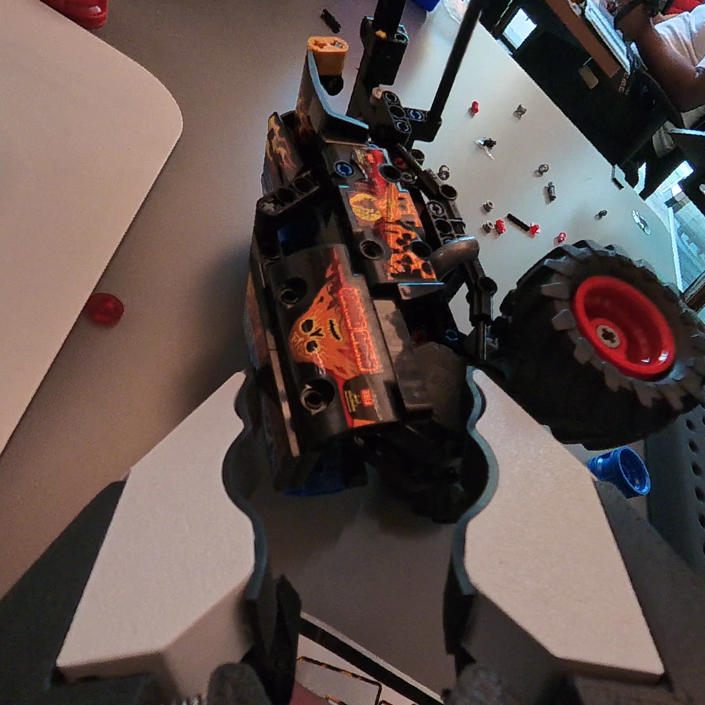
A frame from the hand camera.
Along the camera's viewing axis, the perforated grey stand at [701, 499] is thirty centimetres out.
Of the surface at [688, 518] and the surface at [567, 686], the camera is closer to the surface at [567, 686].
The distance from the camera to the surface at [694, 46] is one hundred fifty-three centimetres.
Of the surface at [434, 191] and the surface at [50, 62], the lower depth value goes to the surface at [434, 191].
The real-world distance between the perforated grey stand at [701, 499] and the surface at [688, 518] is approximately three centimetres.
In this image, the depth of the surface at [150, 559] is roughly seven centimetres.
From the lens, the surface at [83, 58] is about twenty-three centimetres away.
